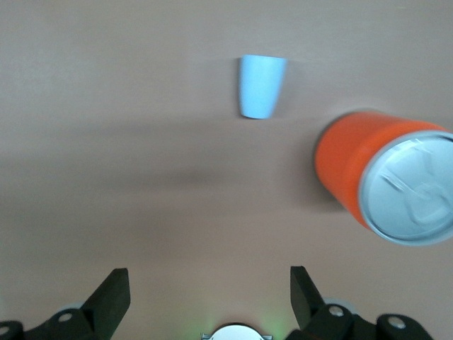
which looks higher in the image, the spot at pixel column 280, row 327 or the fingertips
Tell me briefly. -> In the image, the fingertips appear higher than the spot at pixel column 280, row 327.
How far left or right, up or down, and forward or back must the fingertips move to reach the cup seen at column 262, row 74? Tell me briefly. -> I'd say 7.1cm to the right, 18.8cm up and 32.2cm forward.
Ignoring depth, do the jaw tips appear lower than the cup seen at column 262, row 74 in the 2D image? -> Yes.
